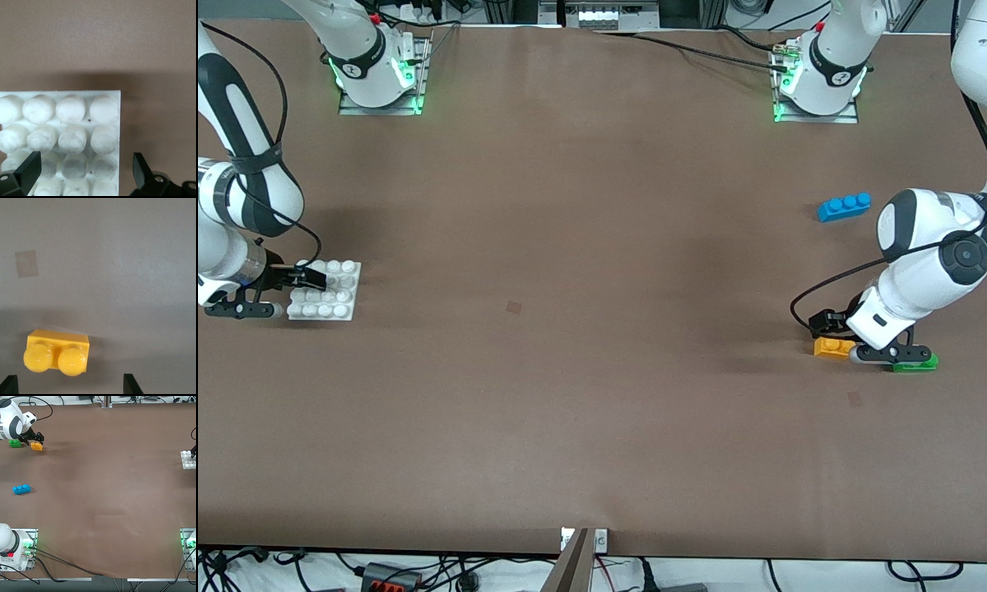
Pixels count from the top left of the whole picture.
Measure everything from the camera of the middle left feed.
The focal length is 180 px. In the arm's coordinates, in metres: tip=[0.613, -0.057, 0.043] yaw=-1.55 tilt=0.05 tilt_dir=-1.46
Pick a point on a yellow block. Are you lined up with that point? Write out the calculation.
Yellow block: pixel (57, 357)
Spot straight below the gripper: (71, 377)
Error right in the image ≈ -0.014 m
Error up in the image ≈ 0.014 m
Image right, in the arm's axes = (cos(yaw), sin(yaw)) = (cos(-1.55), sin(-1.55)) = (0.021, -1.000)
Image up, in the arm's axes = (-sin(yaw), cos(yaw)) = (1.000, 0.021)
Move = error right × image right + error up × image up = -0.014 × (0.021, -1.000) + 0.014 × (1.000, 0.021) = (0.014, 0.014) m
New position = tip + move = (0.613, -0.057) + (0.014, 0.014) = (0.627, -0.043) m
Distance to move = √(0.014² + 0.014²) = 0.01980 m
Lined up (within 0.02 m)? 0.01980 < 0.02, so yes
